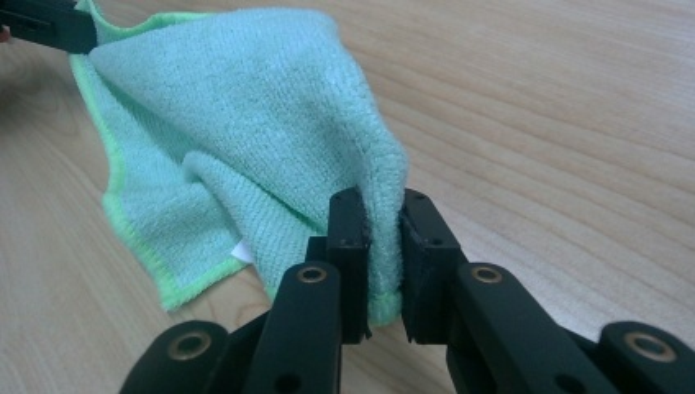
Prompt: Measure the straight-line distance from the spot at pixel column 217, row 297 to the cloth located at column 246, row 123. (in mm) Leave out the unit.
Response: 61

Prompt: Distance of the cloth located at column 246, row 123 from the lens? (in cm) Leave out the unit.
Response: 12.6

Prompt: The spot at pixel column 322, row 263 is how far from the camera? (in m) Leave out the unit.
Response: 0.073

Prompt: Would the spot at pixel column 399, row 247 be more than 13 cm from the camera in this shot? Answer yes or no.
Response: no

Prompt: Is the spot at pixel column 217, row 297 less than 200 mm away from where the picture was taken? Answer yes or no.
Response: yes

